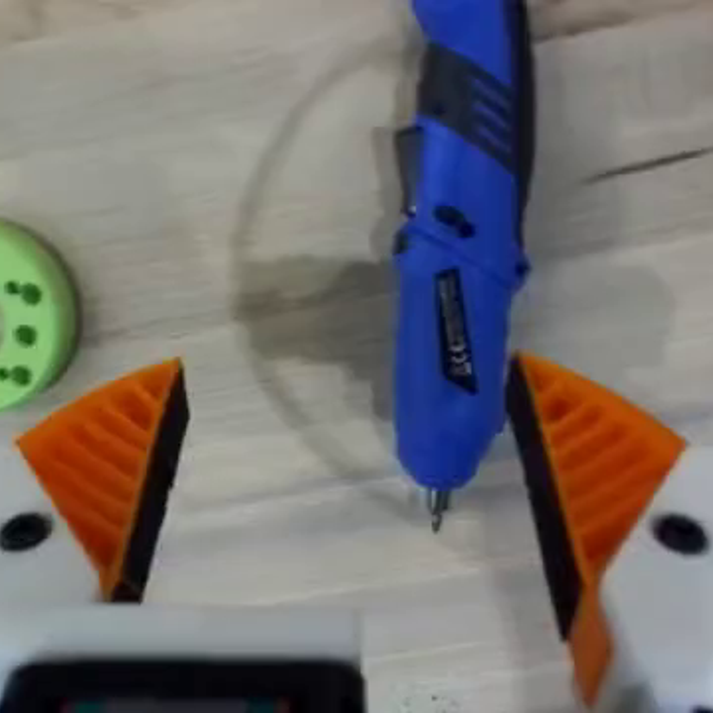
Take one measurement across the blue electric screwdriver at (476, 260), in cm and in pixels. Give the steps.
True size ~ 5.3 cm
Opposite edges: (395, 257), (527, 263)
Apparent size = sqrt((527 - 395)**2 + (263 - 257)**2) = 132 px
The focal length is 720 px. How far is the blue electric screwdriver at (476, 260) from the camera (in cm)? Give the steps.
Depth = focal length * true size / apparent size = 720 * 5.3 / 132 = 28.9 cm
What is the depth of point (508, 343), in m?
0.33
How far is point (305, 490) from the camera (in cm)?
35.5
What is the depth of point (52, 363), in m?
0.33
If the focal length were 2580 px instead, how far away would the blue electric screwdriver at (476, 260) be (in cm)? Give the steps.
Depth = focal length * true size / apparent size = 2580 * 5.3 / 132 = 103.6 cm
